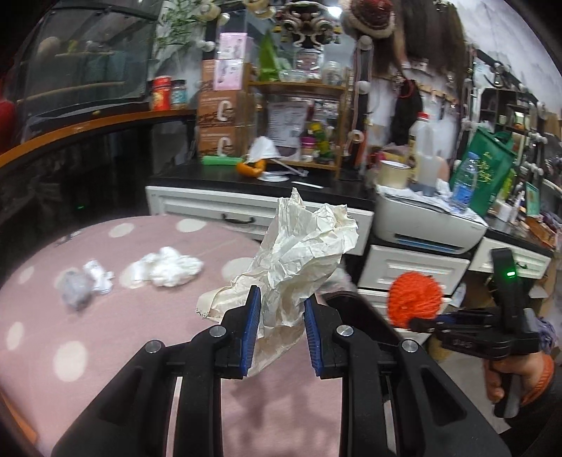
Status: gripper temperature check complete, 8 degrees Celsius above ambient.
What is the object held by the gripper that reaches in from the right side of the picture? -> An orange mesh scrubber or net
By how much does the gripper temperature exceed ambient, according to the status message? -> 8 degrees Celsius
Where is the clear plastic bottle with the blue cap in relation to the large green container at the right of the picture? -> The bottle is next to the green container, on its left.
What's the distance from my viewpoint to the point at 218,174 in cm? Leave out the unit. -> 70.2
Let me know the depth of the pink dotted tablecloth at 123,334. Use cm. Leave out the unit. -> 20.2
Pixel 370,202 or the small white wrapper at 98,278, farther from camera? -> pixel 370,202
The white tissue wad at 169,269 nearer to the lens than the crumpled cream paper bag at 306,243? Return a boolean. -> False
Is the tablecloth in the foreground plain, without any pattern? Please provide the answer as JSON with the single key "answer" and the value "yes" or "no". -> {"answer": "no"}
